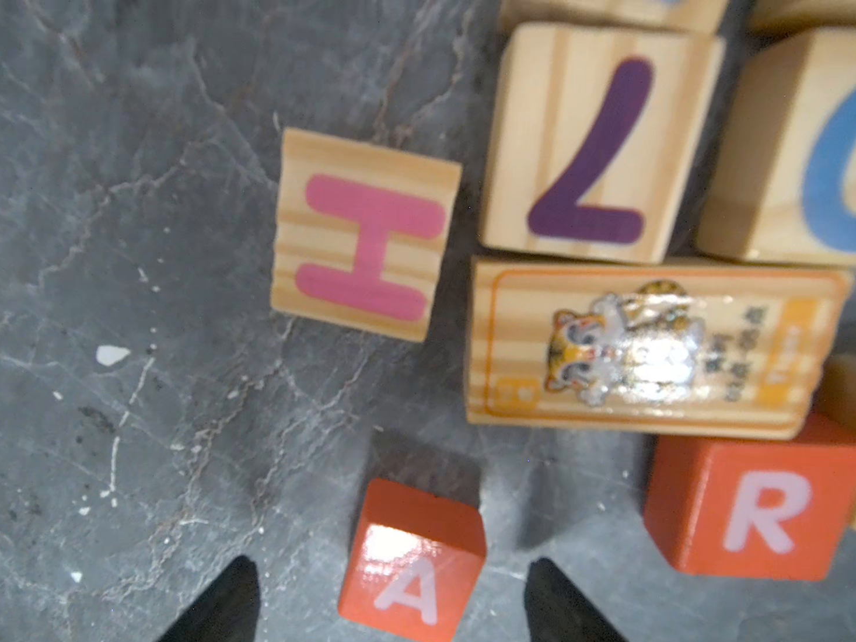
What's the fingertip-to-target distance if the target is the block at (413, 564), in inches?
The block at (413, 564) is 0.3 inches away.
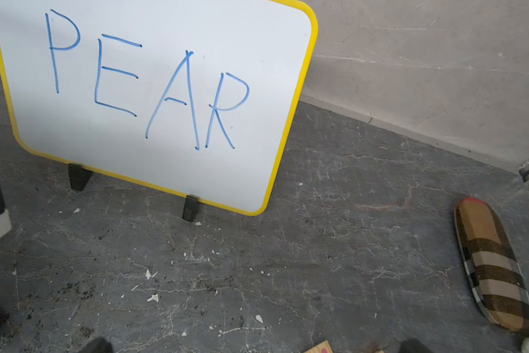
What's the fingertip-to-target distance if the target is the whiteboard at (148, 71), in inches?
The whiteboard at (148, 71) is 10.4 inches away.
